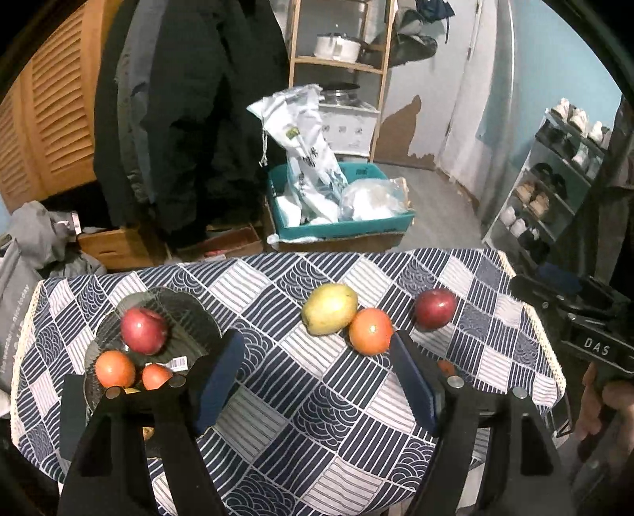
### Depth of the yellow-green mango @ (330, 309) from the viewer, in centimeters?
around 30.6 centimeters

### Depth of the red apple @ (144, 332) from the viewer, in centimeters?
around 25.1 centimeters

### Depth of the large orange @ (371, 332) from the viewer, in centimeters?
around 30.4 centimeters

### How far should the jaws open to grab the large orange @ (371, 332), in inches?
around 2.4 inches

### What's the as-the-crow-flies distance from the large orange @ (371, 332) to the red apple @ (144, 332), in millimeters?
around 300 millimeters

